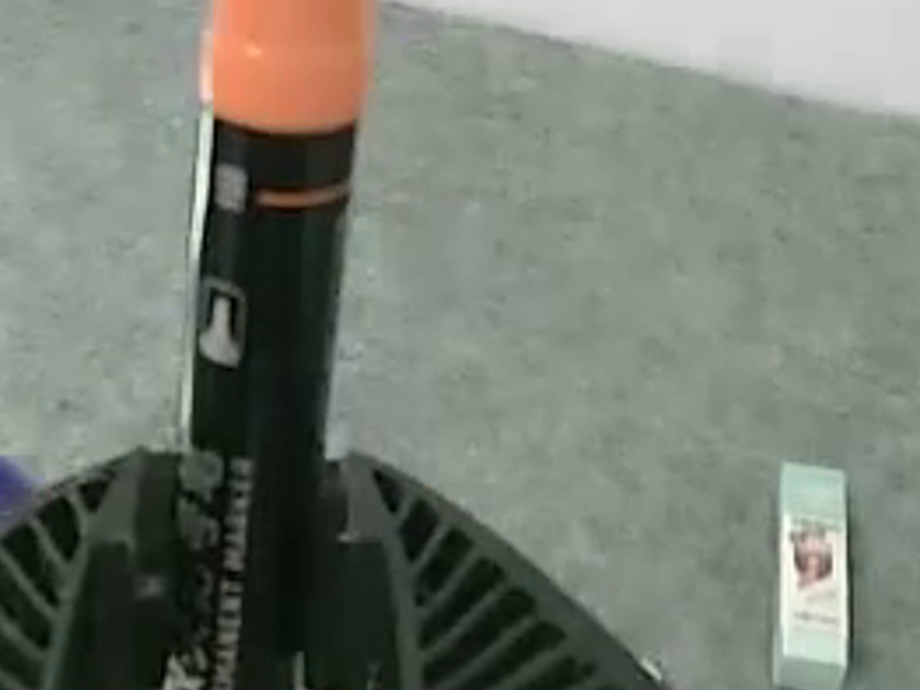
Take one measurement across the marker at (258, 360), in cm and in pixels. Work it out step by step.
True size ~ 1.1 cm
Endpoints: (188, 355), (331, 366)
Size in the image = sqrt((331 - 188)**2 + (366 - 355)**2) = 143 px
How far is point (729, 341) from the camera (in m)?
0.452
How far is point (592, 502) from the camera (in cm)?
41.7
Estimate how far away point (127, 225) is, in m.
0.502
